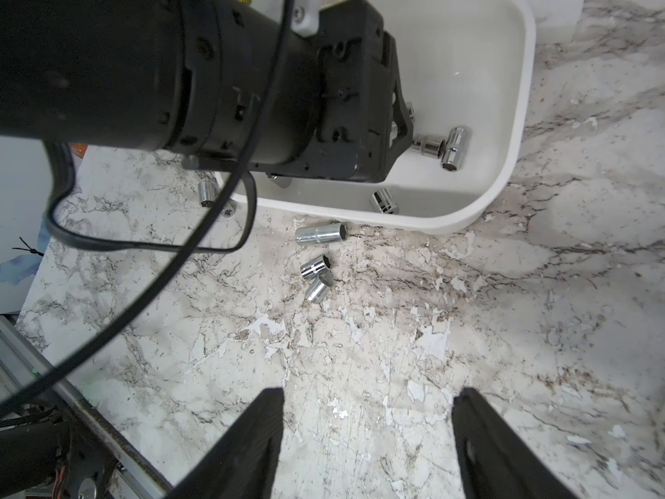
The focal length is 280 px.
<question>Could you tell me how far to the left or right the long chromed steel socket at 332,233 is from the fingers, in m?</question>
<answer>Left by 0.027m</answer>
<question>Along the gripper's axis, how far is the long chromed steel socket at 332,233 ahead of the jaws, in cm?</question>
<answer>16.9cm</answer>
